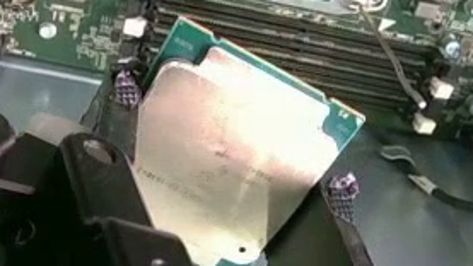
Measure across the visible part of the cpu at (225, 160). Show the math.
Real size: about 4.2 cm
Opposite edges: (137, 110), (300, 202)
Size in the image = sqrt((300 - 137)^2 + (202 - 110)^2) = 187 px
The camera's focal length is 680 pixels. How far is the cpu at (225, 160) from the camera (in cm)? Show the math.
Distance from the camera = focal length * real size / size in the image = 680 * 4.2 / 187 = 15.3 cm
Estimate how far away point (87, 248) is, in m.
0.095
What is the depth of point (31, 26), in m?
0.321
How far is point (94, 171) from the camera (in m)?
0.110
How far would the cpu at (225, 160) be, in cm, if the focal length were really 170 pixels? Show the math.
Distance from the camera = focal length * real size / size in the image = 170 * 4.2 / 187 = 3.8 cm
